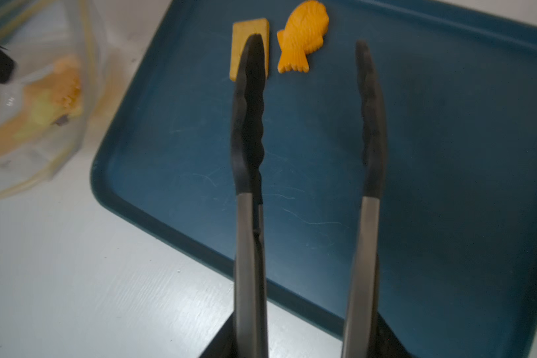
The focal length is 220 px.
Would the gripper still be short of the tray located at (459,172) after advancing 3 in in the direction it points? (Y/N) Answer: Y
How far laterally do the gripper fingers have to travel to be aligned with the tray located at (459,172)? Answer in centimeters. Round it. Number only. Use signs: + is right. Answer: 12
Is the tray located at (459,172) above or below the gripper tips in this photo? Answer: above
